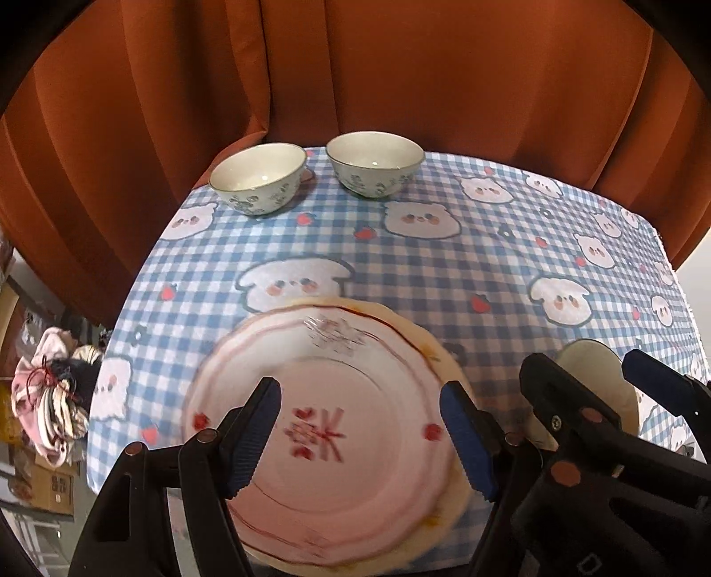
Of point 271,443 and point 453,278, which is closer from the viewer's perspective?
point 271,443

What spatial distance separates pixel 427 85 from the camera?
328 millimetres

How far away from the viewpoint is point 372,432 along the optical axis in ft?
0.579

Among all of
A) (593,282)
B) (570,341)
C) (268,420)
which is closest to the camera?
(268,420)

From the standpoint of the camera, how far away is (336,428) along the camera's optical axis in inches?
7.01

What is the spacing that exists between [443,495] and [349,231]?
286 millimetres

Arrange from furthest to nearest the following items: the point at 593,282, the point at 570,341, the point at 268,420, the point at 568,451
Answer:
the point at 593,282, the point at 570,341, the point at 268,420, the point at 568,451

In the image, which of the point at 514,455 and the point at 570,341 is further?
the point at 570,341

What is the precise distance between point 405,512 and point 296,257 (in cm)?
26.3

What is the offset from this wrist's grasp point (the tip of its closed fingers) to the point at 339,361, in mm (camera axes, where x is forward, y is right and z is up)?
(68, -14, -3)

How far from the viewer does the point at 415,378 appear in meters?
0.177

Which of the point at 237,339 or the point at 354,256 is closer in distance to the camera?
the point at 237,339

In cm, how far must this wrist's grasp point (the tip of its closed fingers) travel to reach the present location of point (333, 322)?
7.1

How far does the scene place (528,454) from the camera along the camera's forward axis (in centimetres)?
6.4

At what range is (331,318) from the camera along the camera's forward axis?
195mm

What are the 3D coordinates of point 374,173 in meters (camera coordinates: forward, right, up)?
(0.278, 0.018, 0.153)

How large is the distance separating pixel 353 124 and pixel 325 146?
0.071 m

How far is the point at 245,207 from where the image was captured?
28.1 centimetres

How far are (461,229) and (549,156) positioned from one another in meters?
0.362

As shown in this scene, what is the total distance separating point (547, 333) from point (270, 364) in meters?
0.280

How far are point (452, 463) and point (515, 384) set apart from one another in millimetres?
120

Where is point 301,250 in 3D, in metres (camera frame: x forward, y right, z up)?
(0.301, -0.065, 0.068)

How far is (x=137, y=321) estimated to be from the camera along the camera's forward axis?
0.244 metres

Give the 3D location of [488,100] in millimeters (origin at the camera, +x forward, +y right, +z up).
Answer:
(337, 230, 371)

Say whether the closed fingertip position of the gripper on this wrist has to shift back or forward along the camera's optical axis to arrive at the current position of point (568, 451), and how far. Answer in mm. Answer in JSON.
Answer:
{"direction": "back", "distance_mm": 77}

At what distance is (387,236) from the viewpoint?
31.6 centimetres

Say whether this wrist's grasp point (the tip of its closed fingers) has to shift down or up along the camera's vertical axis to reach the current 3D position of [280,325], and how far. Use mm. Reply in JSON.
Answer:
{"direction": "up", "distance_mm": 24}
